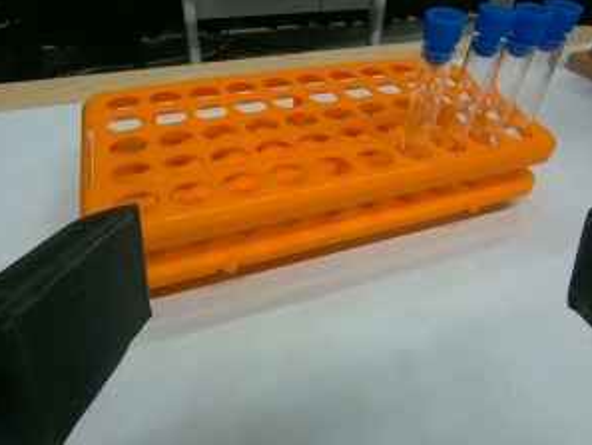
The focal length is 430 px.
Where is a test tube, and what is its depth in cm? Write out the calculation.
Location: (445, 18)
Edge pixels: (407, 154), (448, 8)
Apparent size = sqrt((448 - 407)**2 + (154 - 8)**2) = 152 px
True size ~ 6.8 cm
Depth = focal length * true size / apparent size = 430 * 6.8 / 152 = 19.2 cm
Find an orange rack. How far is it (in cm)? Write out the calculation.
Location: (262, 170)
Edge pixels: (82, 195), (551, 137)
Apparent size = sqrt((551 - 82)**2 + (195 - 137)**2) = 473 px
True size ~ 24.0 cm
Depth = focal length * true size / apparent size = 430 * 24.0 / 473 = 21.8 cm
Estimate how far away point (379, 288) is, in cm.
21.6
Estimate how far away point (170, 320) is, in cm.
19.5
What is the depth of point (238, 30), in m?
2.076
